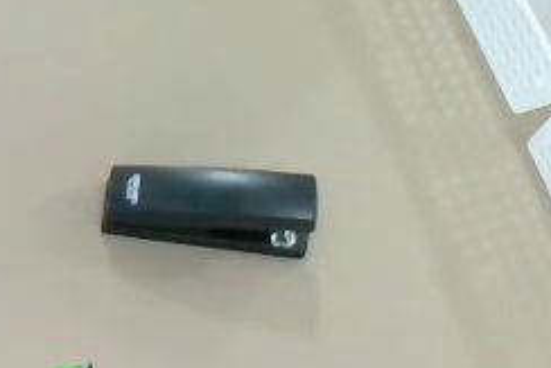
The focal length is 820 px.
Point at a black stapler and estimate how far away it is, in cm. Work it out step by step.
Position in the image: (208, 208)
Endpoints: (104, 199), (316, 217)
Apparent size = √((316 − 104)² + (217 − 199)²) = 213 px
Real size ≈ 11.3 cm
Depth = focal length × real size ÷ apparent size = 820 × 11.3 ÷ 213 = 43.5 cm
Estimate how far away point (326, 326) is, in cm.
46.7
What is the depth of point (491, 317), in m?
0.49
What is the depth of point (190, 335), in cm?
44.6
